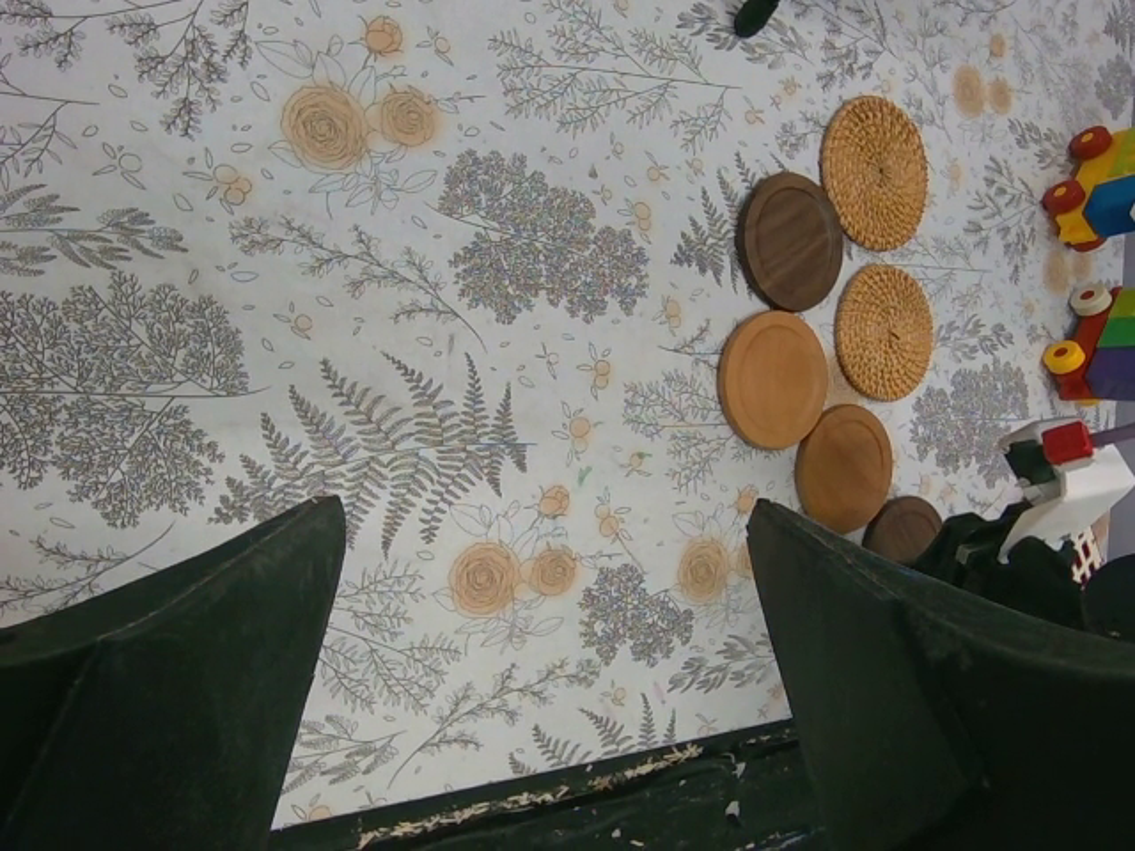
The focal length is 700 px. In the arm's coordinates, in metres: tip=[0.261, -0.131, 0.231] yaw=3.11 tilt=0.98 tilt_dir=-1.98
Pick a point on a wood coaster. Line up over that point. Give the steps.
Wood coaster: at (774, 364)
Spot straight below the gripper: (341, 470)
Error right in the picture ≈ 0.269 m
Error up in the picture ≈ 0.065 m
Picture right, in the arm's axes = (cos(yaw), sin(yaw)) = (cos(3.11), sin(3.11)) = (-1.000, 0.032)
Picture up, in the arm's axes = (-sin(yaw), cos(yaw)) = (-0.032, -1.000)
Move = error right * picture right + error up * picture up = 0.269 * (-1.000, 0.032) + 0.065 * (-0.032, -1.000) = (-0.271, -0.056) m
New position = tip + move = (0.261, -0.131) + (-0.271, -0.056) = (-0.010, -0.187) m
Length of the move = sqrt((-0.271)^2 + (-0.056)^2) = 0.277 m
Lined up already (within 0.02 m)? 0.277 >= 0.02, so no
